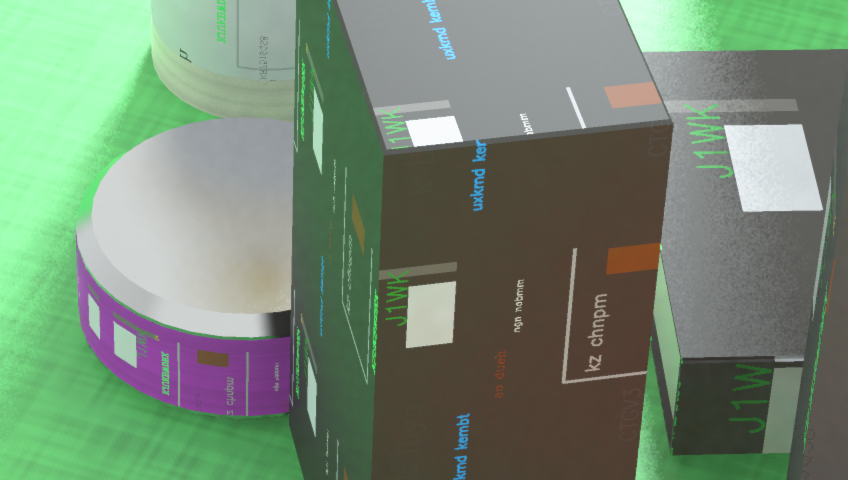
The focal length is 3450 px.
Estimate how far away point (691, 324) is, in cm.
84.3
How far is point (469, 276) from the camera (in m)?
0.71
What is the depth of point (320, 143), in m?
0.76
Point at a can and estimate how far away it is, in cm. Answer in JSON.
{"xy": [194, 267], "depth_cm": 84.7}
